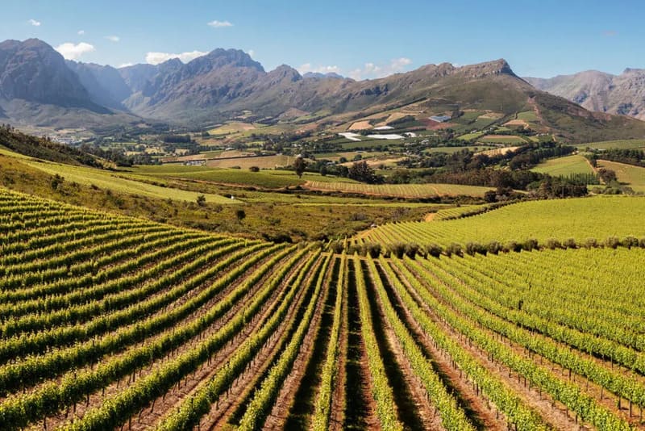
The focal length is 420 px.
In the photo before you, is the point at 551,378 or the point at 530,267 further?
the point at 530,267

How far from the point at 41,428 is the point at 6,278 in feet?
56.7

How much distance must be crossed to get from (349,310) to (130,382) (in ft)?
76.0

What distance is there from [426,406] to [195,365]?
13692 mm

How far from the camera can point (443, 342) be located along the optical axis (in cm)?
2970

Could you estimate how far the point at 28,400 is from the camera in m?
17.8

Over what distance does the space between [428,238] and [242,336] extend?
51506 millimetres

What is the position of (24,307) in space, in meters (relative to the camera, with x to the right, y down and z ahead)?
(-19.71, 6.05, 27.56)

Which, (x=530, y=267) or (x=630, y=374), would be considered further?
(x=530, y=267)

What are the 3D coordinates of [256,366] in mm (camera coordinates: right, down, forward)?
(-4266, 9814, 27047)

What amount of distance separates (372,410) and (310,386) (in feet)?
13.5

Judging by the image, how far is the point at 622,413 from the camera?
21.2m

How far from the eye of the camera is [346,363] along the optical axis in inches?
1129

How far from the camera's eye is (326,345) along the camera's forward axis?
105ft

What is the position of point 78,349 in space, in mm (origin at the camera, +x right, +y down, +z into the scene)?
(-13857, 7627, 23672)

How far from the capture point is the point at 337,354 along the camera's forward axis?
2967 cm

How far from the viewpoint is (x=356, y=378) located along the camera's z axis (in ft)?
87.5

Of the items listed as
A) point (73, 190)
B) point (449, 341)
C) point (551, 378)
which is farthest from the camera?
point (73, 190)

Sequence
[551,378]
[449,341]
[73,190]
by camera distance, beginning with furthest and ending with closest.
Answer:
1. [73,190]
2. [449,341]
3. [551,378]

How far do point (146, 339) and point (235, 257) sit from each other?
22.7m

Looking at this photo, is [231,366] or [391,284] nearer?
[231,366]

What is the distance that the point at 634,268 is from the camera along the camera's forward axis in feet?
144

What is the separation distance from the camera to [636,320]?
29875mm
